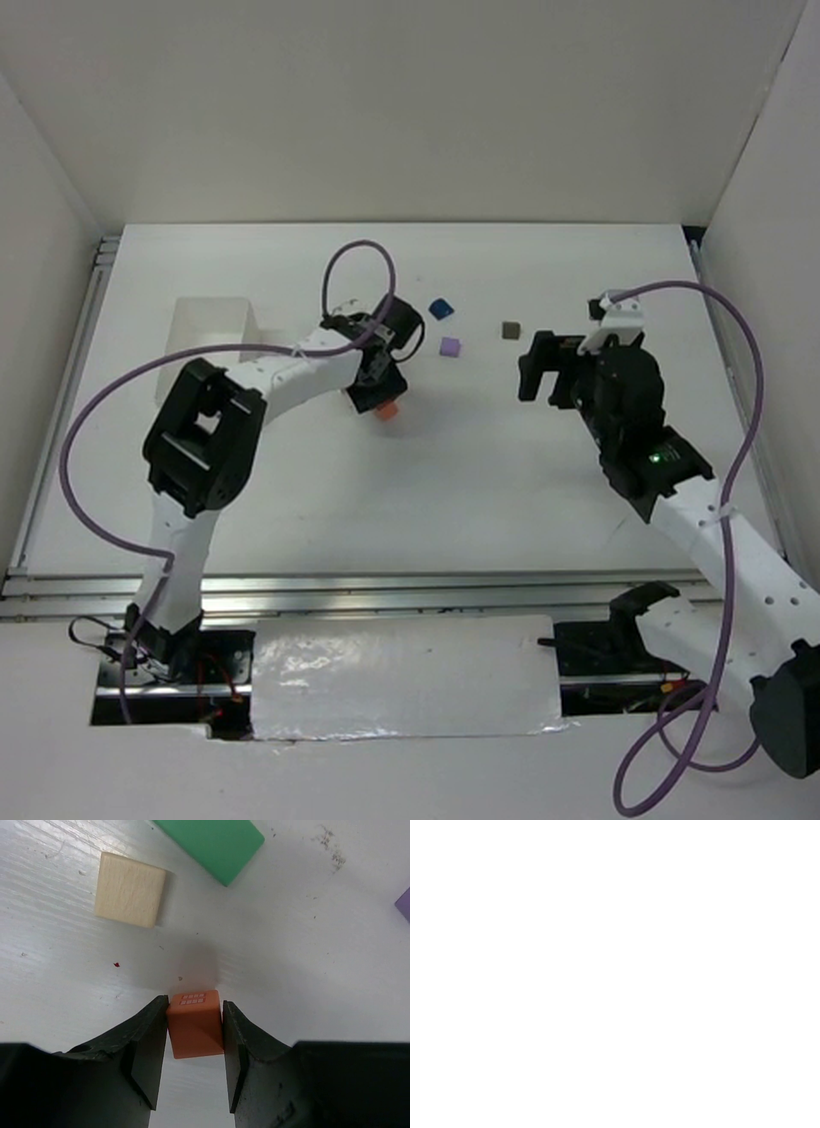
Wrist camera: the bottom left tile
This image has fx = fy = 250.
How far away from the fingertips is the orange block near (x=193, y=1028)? 1.8 cm
